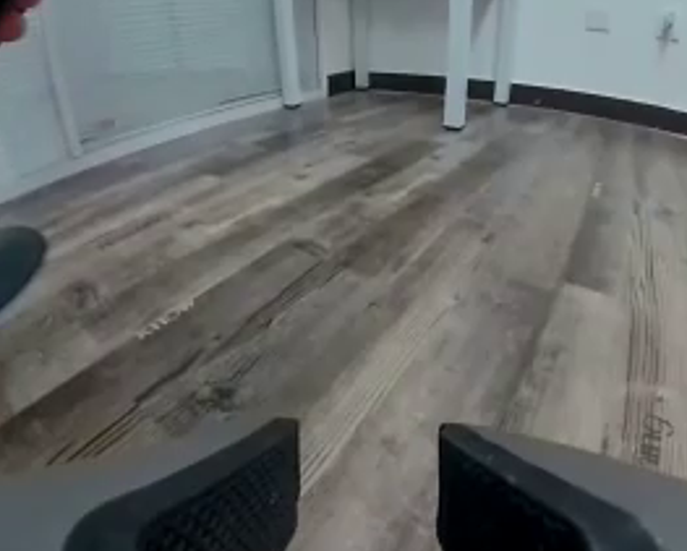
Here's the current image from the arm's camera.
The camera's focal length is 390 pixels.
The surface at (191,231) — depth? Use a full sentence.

From where the picture was taken, the surface at (191,231) is about 65.1 cm away.

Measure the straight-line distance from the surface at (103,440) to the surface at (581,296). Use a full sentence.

The distance of the surface at (103,440) from the surface at (581,296) is about 55.1 cm.

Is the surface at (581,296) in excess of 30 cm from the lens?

Yes

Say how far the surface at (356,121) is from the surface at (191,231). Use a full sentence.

The straight-line distance between the surface at (356,121) and the surface at (191,231) is 81.3 cm.

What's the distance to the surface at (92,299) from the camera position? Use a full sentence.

The surface at (92,299) lies at roughly 50.3 cm from the camera.

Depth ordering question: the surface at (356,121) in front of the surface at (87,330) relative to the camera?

No

